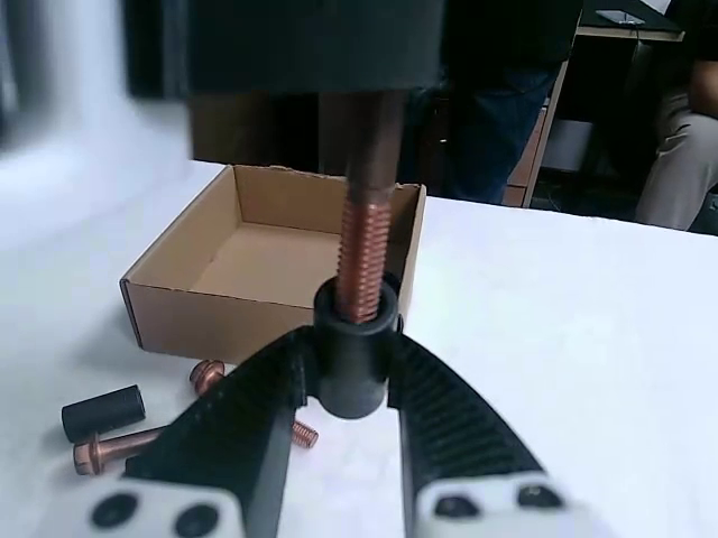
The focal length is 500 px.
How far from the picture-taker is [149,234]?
40.4cm

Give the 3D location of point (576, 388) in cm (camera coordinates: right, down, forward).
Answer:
(11.8, 6.8, 28.9)

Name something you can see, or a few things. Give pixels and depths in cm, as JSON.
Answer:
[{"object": "short black cylindrical sleeve", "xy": [357, 356], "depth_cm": 11.9}]

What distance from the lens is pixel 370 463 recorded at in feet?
0.801

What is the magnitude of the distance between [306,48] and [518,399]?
0.251 meters

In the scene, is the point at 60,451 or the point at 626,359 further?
the point at 626,359

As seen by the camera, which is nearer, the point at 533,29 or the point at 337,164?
the point at 533,29

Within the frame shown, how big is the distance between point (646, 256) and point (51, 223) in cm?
48.0

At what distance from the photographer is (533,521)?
0.072 meters

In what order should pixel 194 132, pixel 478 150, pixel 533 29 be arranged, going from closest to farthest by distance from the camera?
pixel 533 29 < pixel 478 150 < pixel 194 132

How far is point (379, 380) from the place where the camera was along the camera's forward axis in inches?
5.05

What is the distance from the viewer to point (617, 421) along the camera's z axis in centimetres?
27.0

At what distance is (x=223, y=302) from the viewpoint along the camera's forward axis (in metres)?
0.266

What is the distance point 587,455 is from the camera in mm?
252

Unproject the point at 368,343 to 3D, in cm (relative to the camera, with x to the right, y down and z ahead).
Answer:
(0.0, 1.7, 11.6)

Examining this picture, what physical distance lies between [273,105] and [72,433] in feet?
4.342

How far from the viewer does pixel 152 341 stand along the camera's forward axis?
0.962 ft

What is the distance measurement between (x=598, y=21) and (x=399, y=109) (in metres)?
1.408
